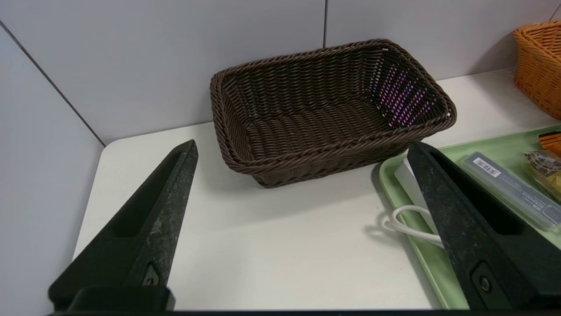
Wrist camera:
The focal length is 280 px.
How big is the brown basket @ (322, 111) along its longest side? 29.7 cm
How wide should I open the fingers to get around the brown basket @ (322, 111)? 19.2 cm
Find the real distance, not the image one, between the tray @ (501, 148) and the brown basket @ (322, 111). 27.6 cm
What's the depth of the brown basket @ (322, 111) in this frame? 49.0 cm
Tell me the distance from the viewpoint to the tray @ (501, 148). 42.0 cm
